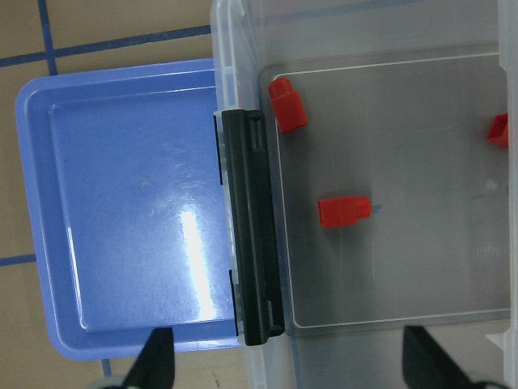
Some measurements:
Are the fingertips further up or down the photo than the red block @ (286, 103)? down
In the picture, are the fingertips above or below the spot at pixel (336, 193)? below
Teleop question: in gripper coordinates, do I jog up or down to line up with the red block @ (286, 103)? up
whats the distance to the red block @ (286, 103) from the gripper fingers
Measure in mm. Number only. 295
